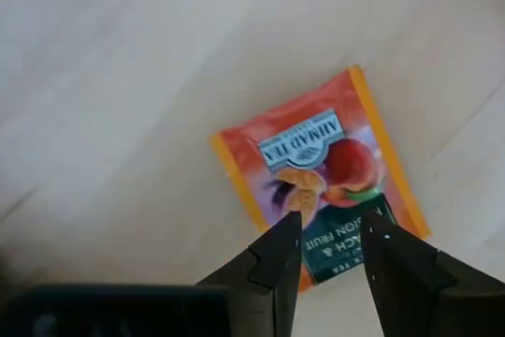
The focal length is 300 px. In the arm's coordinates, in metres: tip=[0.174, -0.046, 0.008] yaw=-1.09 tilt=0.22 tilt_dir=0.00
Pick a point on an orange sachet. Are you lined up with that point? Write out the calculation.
Orange sachet: at (319, 173)
Going straight down, the gripper lands at: (314, 212)
Error right in the image ≈ 0.002 m
Error up in the image ≈ 0.016 m
Image right, in the arm's axes = (cos(yaw), sin(yaw)) = (cos(-1.09), sin(-1.09)) = (0.462, -0.887)
Image up, in the arm's axes = (-sin(yaw), cos(yaw)) = (0.887, 0.462)
Move = error right × image right + error up × image up = 0.002 × (0.462, -0.887) + 0.016 × (0.887, 0.462) = (0.015, 0.006) m
New position = tip + move = (0.174, -0.046) + (0.015, 0.006) = (0.189, -0.040) m
Distance to move = √(0.015² + 0.006²) = 0.016 m
Lined up (within 0.02 m)? 0.016 < 0.02, so yes
